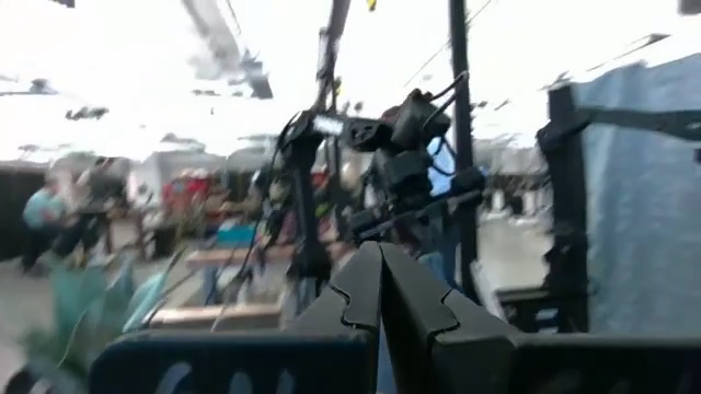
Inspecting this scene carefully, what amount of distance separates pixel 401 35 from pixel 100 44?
2857 millimetres

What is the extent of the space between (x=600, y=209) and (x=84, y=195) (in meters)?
4.429

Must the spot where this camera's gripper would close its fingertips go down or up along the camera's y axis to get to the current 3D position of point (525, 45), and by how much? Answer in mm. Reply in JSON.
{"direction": "up", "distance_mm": 1438}

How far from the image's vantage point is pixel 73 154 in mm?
3711

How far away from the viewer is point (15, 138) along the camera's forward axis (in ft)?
11.771

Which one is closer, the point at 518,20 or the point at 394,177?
the point at 394,177

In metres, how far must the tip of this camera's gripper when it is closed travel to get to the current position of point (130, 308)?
0.409

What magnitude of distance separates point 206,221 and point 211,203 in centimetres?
21.9

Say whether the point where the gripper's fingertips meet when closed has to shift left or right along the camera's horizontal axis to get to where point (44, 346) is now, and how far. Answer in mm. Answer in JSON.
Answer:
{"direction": "left", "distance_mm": 327}

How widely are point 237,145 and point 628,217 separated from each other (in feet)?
12.630

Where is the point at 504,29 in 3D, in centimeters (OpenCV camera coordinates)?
(138.4, -156.2, 321.4)

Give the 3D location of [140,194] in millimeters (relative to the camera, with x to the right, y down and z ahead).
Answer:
(-2318, -59, 3845)

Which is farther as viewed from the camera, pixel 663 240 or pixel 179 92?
pixel 179 92

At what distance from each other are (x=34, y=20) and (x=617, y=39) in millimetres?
5033

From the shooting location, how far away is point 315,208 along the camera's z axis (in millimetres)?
762

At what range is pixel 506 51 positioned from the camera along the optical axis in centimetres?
330.4

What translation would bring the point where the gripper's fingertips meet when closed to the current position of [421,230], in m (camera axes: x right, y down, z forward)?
(0.074, 0.019, 0.329)

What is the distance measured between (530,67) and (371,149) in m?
3.421

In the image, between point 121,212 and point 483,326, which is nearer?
point 483,326

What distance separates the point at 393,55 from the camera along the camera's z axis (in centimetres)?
320.0

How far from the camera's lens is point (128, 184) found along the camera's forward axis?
12.540 ft

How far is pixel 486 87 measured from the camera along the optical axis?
351.6 cm

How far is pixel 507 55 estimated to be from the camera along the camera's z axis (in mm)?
3317

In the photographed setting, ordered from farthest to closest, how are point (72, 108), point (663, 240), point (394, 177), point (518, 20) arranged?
point (72, 108), point (518, 20), point (663, 240), point (394, 177)

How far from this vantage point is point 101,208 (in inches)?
146.20

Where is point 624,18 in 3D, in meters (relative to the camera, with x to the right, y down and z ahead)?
(2.225, -1.488, 2.868)

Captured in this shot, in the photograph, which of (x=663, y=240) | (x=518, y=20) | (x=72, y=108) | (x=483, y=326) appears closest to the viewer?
(x=483, y=326)
